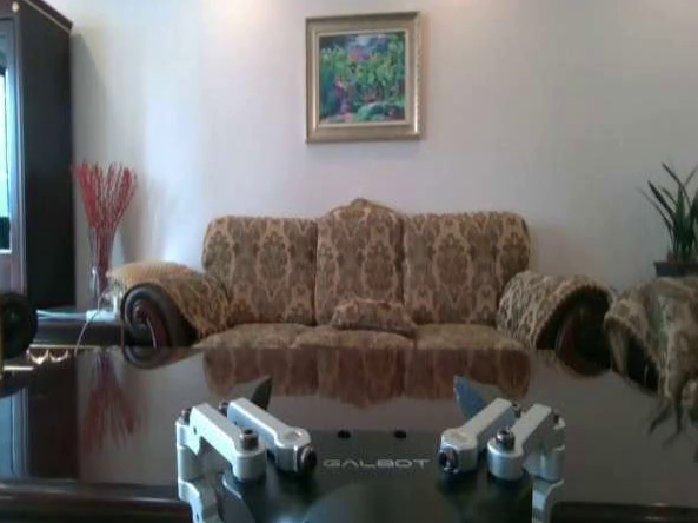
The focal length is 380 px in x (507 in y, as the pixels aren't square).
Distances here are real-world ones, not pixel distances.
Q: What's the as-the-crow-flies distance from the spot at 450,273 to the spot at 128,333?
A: Roughly 175.1 cm.
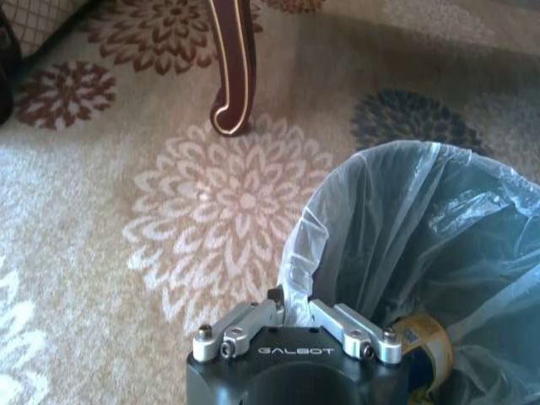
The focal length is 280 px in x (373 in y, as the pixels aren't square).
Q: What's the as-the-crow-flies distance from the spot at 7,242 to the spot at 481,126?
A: Roughly 113.8 cm.
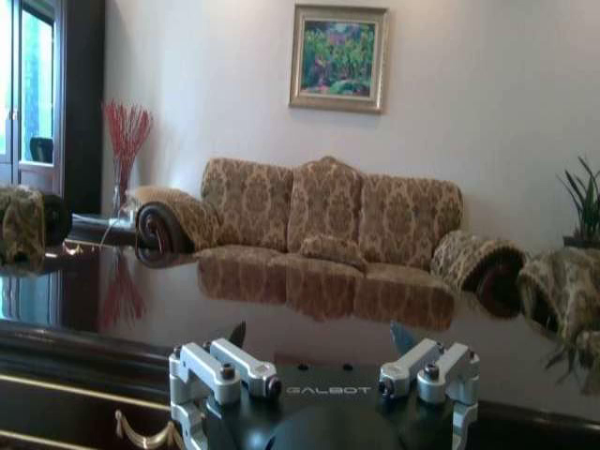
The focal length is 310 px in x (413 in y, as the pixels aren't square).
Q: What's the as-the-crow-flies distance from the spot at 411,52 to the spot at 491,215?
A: Roughly 120.9 cm.
